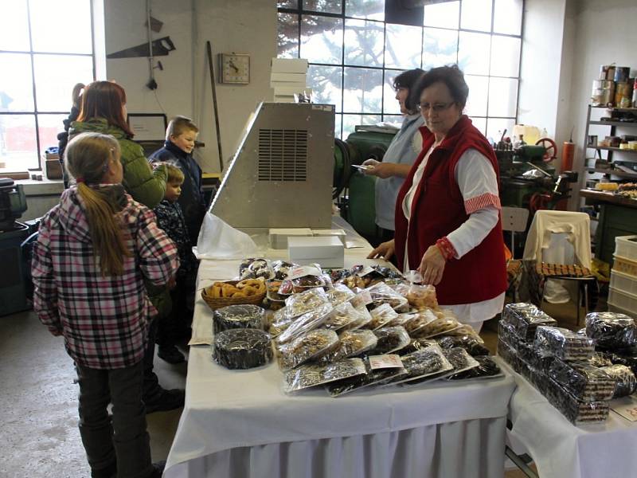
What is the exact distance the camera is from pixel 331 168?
2.68 metres

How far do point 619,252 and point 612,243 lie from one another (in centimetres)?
85

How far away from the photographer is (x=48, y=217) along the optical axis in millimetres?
1733

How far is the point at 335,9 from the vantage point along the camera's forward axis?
6293 mm

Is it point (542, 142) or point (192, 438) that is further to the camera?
point (542, 142)

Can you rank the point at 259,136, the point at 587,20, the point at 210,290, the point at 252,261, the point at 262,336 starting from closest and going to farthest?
1. the point at 262,336
2. the point at 210,290
3. the point at 252,261
4. the point at 259,136
5. the point at 587,20

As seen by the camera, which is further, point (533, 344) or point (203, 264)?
point (203, 264)

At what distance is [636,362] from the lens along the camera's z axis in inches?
49.6

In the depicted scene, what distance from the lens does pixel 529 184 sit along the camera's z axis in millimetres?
5031

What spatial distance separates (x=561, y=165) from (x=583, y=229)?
134 inches

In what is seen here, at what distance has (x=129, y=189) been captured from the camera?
236cm

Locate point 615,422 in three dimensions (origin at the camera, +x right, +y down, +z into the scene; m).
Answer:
(0.61, 0.38, 1.15)

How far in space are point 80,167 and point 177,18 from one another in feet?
12.4

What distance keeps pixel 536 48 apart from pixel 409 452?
7560 mm

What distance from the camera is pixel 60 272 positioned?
5.67 feet

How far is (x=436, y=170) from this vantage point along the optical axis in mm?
1910

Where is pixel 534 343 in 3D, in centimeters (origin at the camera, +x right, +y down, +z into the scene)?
(51, 24, 130)

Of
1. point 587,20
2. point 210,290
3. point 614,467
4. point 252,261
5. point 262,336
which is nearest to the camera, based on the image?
point 614,467

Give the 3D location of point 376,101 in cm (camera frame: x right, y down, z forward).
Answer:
(71, -168, 680)

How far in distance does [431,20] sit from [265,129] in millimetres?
5291

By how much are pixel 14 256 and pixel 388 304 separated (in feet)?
11.4

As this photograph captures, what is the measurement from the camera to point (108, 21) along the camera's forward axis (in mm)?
4793

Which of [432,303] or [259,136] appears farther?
[259,136]
